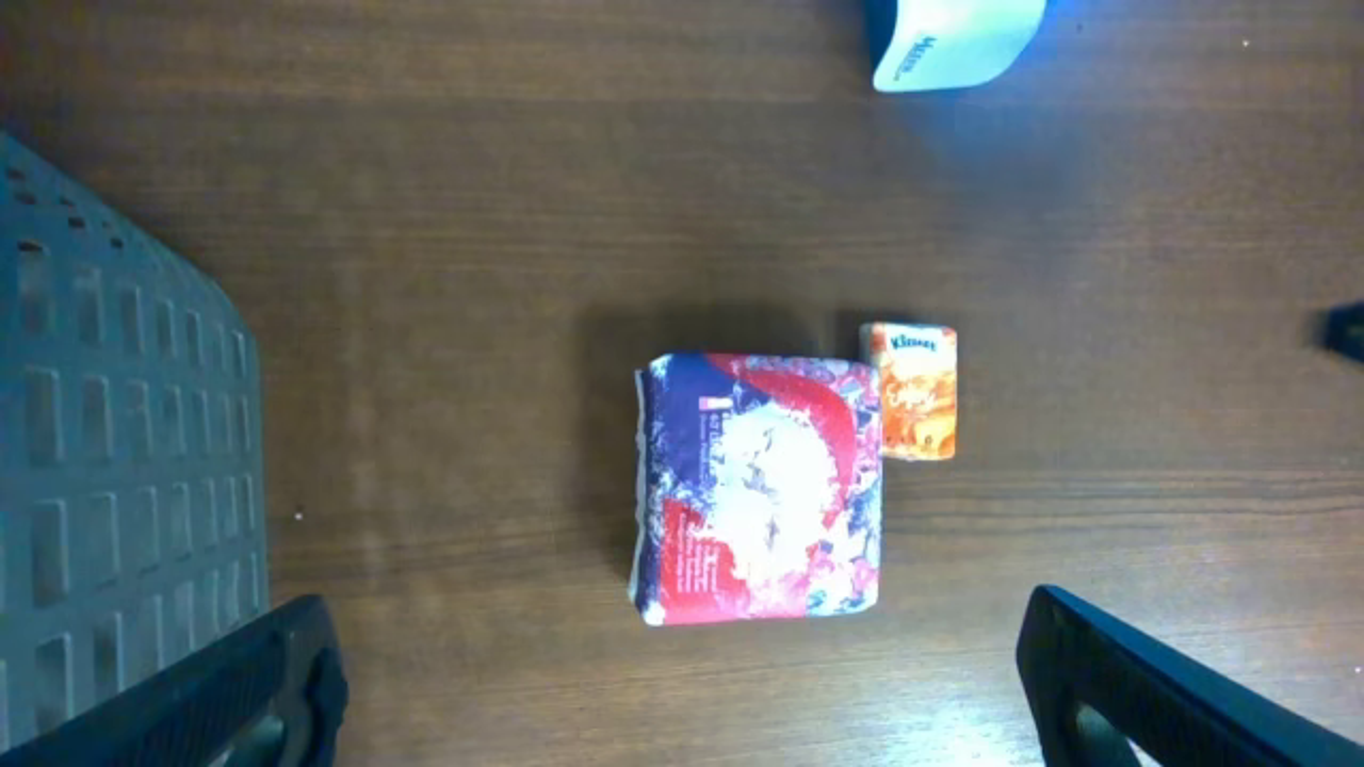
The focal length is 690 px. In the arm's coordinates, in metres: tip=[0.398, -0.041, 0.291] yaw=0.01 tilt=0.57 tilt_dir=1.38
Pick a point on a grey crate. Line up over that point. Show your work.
Grey crate: pixel (131, 376)
Going straight down, the gripper lands at: (614, 499)
Error right in the image ~ -0.176 m
Error up in the image ~ 0.050 m
Image right, in the arm's axes = (cos(yaw), sin(yaw)) = (cos(0.01), sin(0.01)) = (1.000, 0.010)
Image up, in the arm's axes = (-sin(yaw), cos(yaw)) = (-0.010, 1.000)
Move = error right * image right + error up * image up = -0.176 * (1.000, 0.010) + 0.050 * (-0.010, 1.000) = (-0.176, 0.048) m
Target = tip + move = (0.398, -0.041) + (-0.176, 0.048) = (0.222, 0.007) m
Length of the move = sqrt((-0.176)**2 + 0.048**2) = 0.182 m
Already lined up (within 0.02 m)? 0.182 >= 0.02, so no
